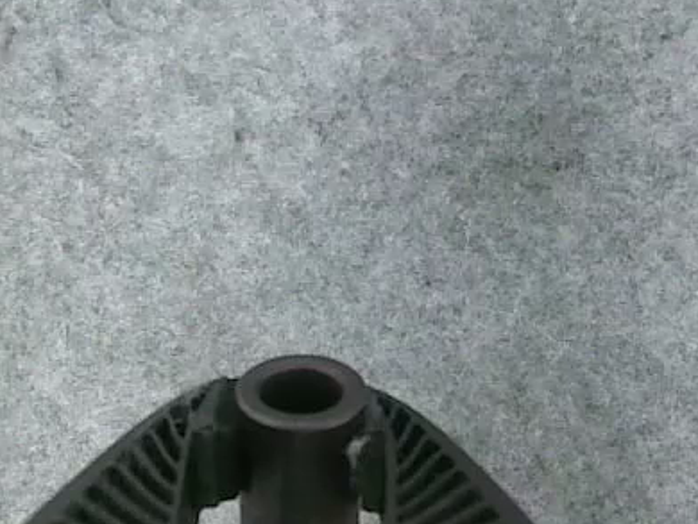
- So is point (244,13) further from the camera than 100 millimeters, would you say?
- yep
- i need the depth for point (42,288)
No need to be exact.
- roughly 279 millimeters
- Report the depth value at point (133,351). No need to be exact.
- roughly 273 millimeters
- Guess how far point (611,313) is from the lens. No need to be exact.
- roughly 260 millimeters
